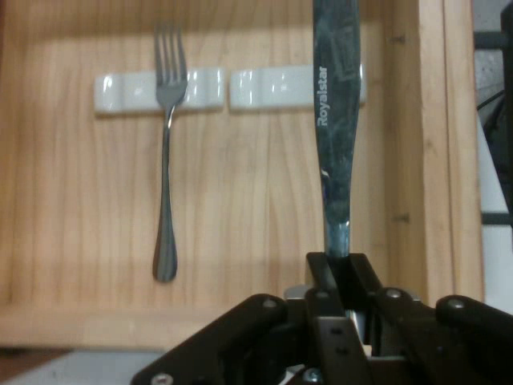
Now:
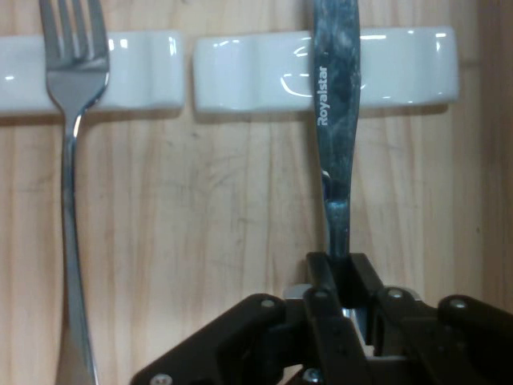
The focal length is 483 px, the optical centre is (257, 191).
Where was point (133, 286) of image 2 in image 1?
[195, 200]
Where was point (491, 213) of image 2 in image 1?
[390, 162]
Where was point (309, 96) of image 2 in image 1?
[289, 99]
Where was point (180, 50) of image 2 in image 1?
[223, 77]
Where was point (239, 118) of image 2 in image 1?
[253, 112]
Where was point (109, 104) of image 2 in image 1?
[186, 105]
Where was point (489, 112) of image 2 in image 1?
[389, 107]
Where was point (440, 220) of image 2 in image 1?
[361, 166]
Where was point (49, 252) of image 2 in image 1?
[153, 182]
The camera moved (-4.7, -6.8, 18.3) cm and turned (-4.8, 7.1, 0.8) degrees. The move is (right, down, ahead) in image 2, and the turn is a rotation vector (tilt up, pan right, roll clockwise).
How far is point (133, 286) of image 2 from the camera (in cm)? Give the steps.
In image 1: (195, 200)
Lens distortion: small
Without the rotation = (195, 200) rotated by (4.8, -7.1, -0.8) degrees = (132, 160)
Shift in y = 160 - 286 = -126 px
Pixels from centre = 160 - 191 = -31 px
Depth = (focal length · move down - pixels from centre · move ahead) / shift = (483 · (-6.8) - (-31) · 18.3) / (-126) = (-3284.4 - (-567.3)) / (-126) = -2717.1 / (-126) = 21.6 cm
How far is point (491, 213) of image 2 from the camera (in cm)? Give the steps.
In image 1: (390, 162)
Lens distortion: small
Without the rotation = (390, 162) rotated by (4.8, -7.1, -0.8) degrees = (328, 121)
Shift in x = 328 - 491 = -163 px
Pixels from centre = 328 - 257 = 71 px
Depth = (focal length · move right - pixels from centre · move ahead) / shift = (483 · (-4.7) - 71 · 18.3) / (-163) = (-2270.1 - 1299.3) / (-163) = -3569.4 / (-163) = 21.9 cm
